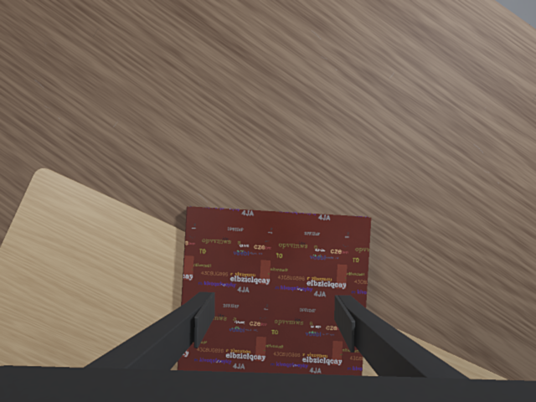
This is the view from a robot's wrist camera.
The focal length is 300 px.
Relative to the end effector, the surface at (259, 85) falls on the left.
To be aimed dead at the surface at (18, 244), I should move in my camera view up.
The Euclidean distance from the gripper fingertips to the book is 9.8 centimetres.
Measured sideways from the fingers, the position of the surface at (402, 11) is 10.8 centimetres to the right.
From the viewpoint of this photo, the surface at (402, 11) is 25.1 centimetres away.
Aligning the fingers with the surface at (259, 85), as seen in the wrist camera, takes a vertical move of 14.9 centimetres up.
